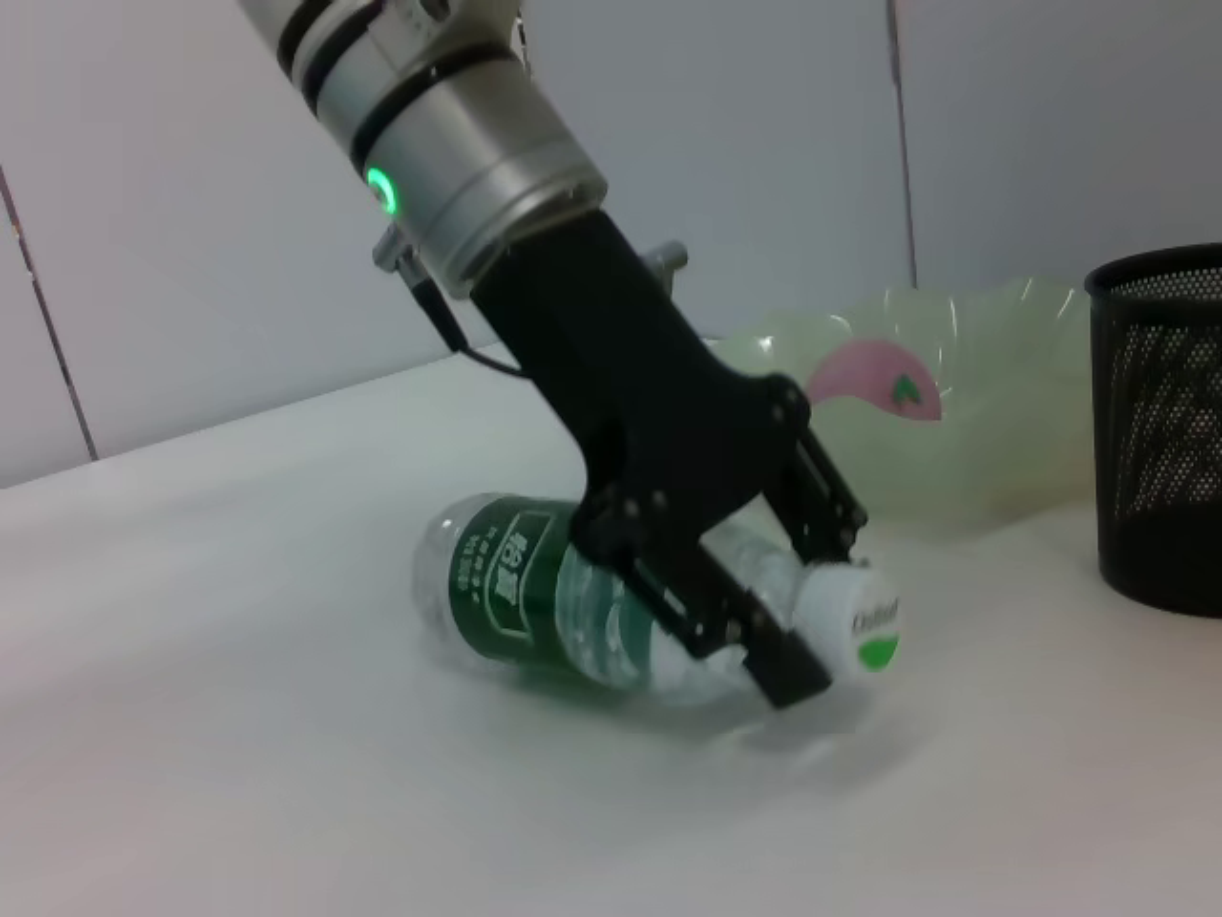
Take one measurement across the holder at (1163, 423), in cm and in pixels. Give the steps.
Real size ≈ 12.3 cm
Opposite edges: (1153, 251), (1153, 606)
Size in pixels = 606 − 251 = 355 px
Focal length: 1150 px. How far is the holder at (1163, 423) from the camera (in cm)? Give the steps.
Depth = focal length × real size ÷ size in pixels = 1150 × 12.3 ÷ 355 = 39.8 cm
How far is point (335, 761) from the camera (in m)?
0.380
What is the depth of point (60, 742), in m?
0.424
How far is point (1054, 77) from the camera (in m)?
0.568
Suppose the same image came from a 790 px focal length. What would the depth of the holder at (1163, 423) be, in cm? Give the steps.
Depth = focal length × real size ÷ size in pixels = 790 × 12.3 ÷ 355 = 27.4 cm
